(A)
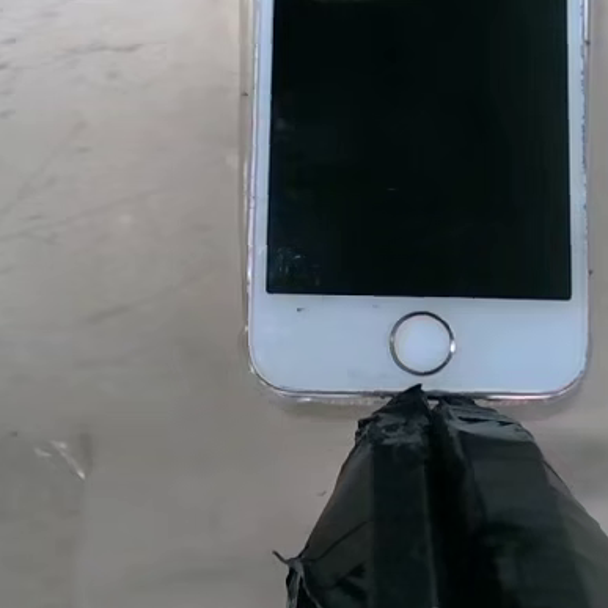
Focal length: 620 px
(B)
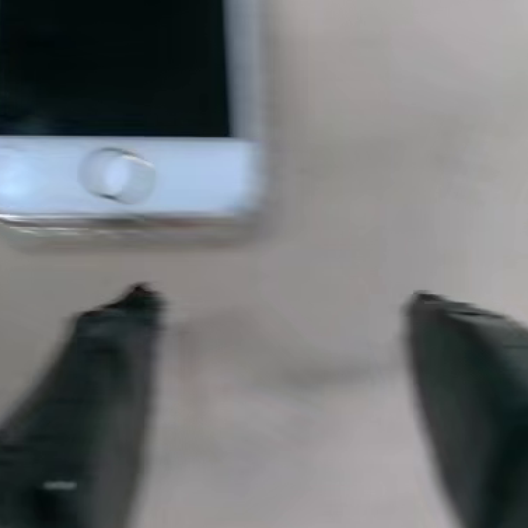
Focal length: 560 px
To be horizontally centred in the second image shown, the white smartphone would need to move right.
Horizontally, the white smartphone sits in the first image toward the right.
